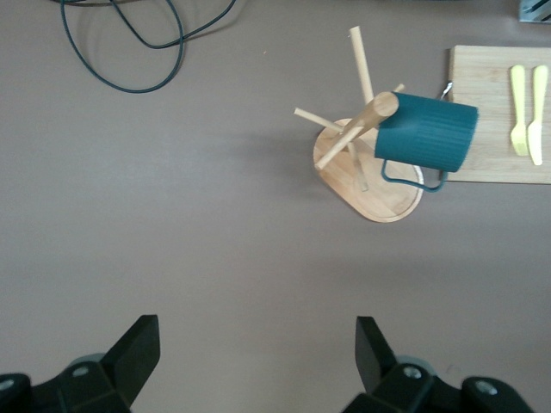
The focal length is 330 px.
Query: The rack at (379, 194): less than 100 centimetres from camera? Write 1 for yes and 0 for no.
Result: 1
Query: Which lies at a shorter distance from the camera: the cup at (426, 132) or pixel (507, 64)?
Result: the cup at (426, 132)
Query: For this image, determine the depth of pixel (452, 42).
Result: 60.2 centimetres
Query: Estimate how far pixel (426, 238) lies from the rack at (379, 194) in the physical scene.
Result: 12.5 centimetres
Query: I want to know how far the cup at (426, 132) is from pixel (452, 42).
Result: 37.3 centimetres
Query: Let me know the depth of pixel (426, 238).
Result: 62.2 centimetres
Query: Camera-to-pixel (188, 393) range?
Result: 64.0 centimetres
Query: Find out if pixel (353, 268) is farther than 47 centimetres from the camera
Write 1 for yes and 0 for no.
Result: 1
